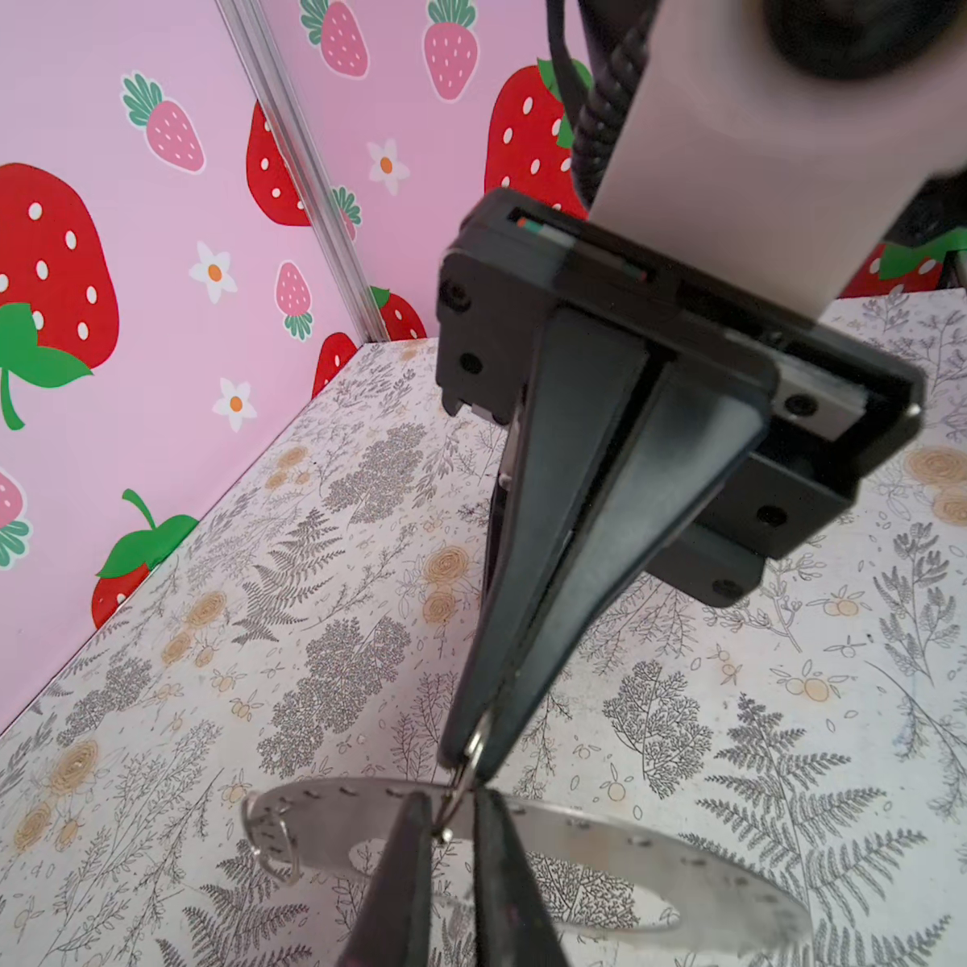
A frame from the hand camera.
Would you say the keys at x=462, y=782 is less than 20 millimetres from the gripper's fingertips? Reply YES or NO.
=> YES
